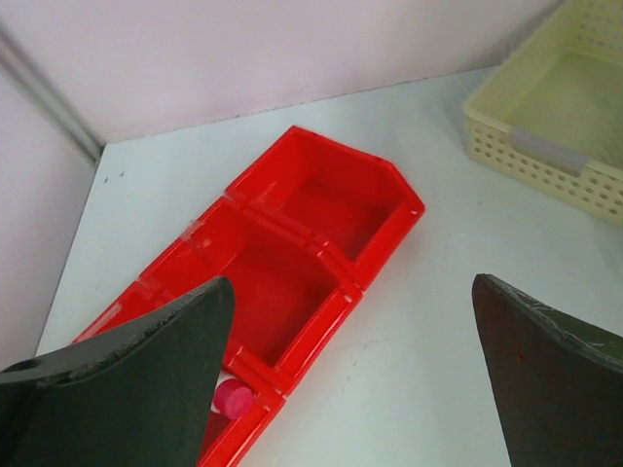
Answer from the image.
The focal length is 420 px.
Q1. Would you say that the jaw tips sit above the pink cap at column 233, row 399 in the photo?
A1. Yes.

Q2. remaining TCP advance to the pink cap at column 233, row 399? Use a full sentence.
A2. Depth-wise, along the approach, the pink cap at column 233, row 399 lies in front of the fingers by 0.033 m.

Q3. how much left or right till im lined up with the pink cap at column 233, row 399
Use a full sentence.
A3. The left/right gap between the gripper fingers and the pink cap at column 233, row 399 measures 0.096 m to the left.

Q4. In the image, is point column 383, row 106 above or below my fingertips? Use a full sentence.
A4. Point column 383, row 106 appears above the fingertips in the image.

